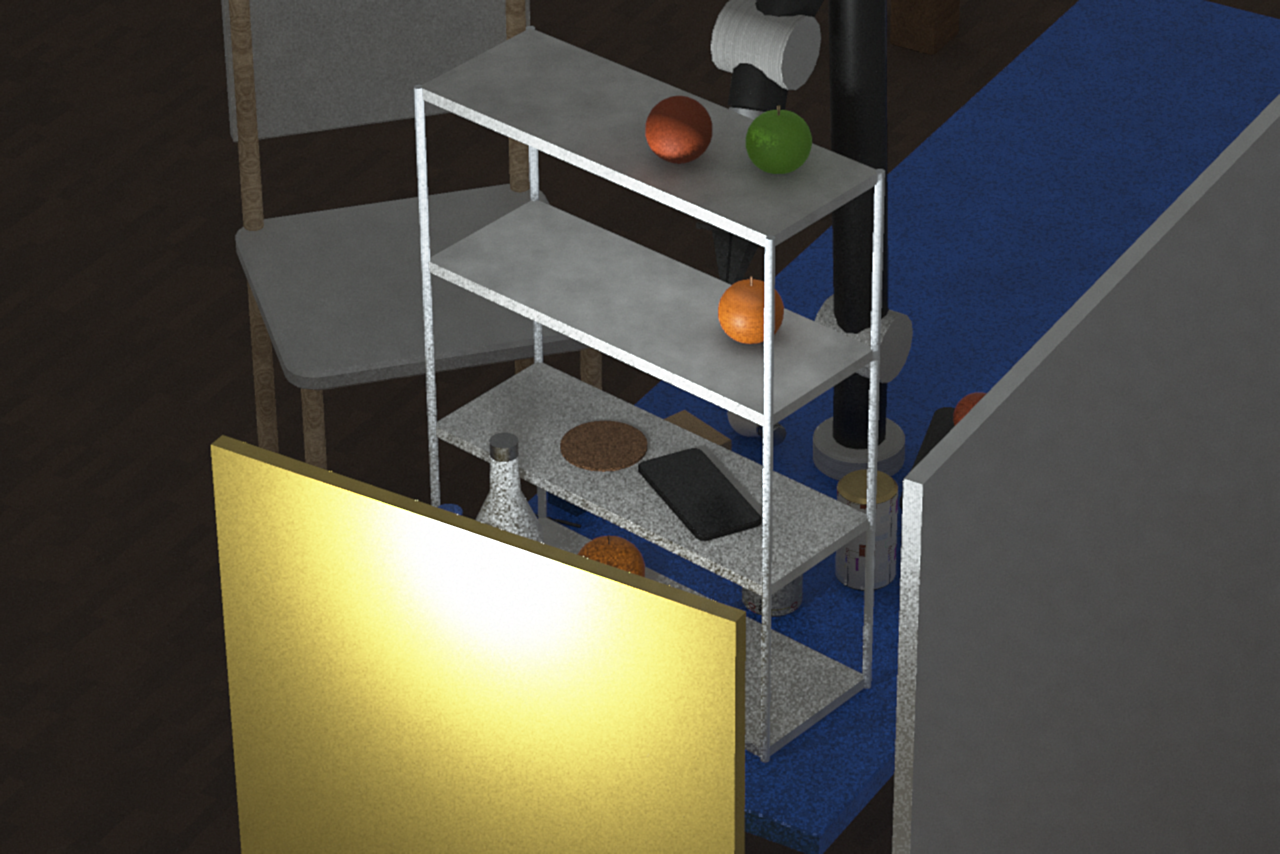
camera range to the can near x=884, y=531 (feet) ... 15.2
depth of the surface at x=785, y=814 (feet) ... 14.2
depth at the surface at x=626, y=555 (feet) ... 15.1
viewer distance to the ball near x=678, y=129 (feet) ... 13.6
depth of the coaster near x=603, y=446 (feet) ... 14.8
